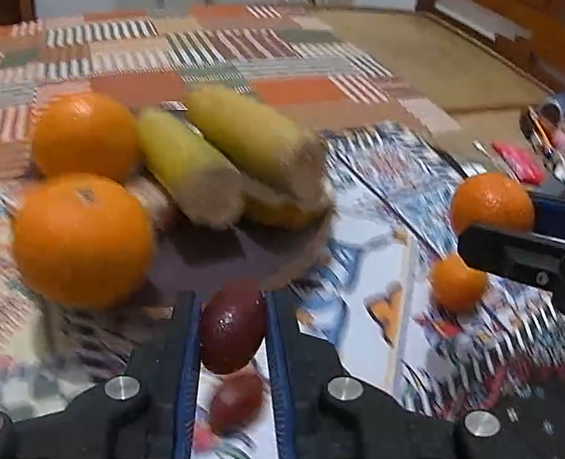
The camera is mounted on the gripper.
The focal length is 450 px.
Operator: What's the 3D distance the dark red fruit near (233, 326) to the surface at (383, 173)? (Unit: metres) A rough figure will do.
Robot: 0.25
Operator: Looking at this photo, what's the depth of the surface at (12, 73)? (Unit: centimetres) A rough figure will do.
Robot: 79
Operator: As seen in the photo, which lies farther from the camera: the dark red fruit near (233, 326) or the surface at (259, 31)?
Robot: surface at (259, 31)
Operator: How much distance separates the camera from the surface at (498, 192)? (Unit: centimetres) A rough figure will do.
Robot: 17
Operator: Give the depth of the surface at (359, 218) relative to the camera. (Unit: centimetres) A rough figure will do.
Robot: 30
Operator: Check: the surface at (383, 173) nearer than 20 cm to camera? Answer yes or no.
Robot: no
